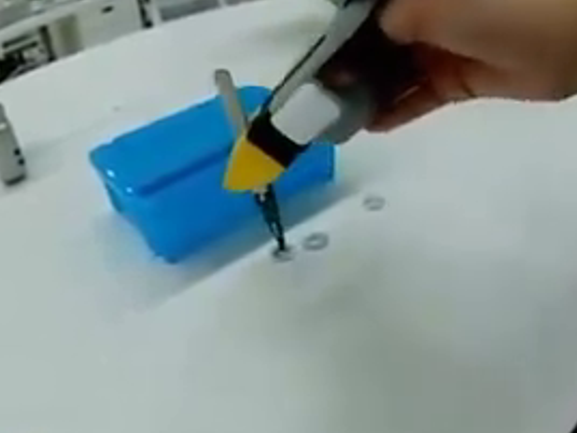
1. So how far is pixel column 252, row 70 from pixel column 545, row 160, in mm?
The Euclidean distance from pixel column 252, row 70 to pixel column 545, row 160 measures 418 mm.
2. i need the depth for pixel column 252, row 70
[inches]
Looking through the camera, pixel column 252, row 70 is about 24.6 in away.
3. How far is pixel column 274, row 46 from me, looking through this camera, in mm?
Seen from the camera, pixel column 274, row 46 lies at a depth of 723 mm.
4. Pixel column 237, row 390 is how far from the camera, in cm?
Along the camera's viewing axis, pixel column 237, row 390 is 21.0 cm out.
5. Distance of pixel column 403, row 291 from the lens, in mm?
Pixel column 403, row 291 is at a depth of 253 mm.
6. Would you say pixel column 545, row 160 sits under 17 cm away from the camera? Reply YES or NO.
NO
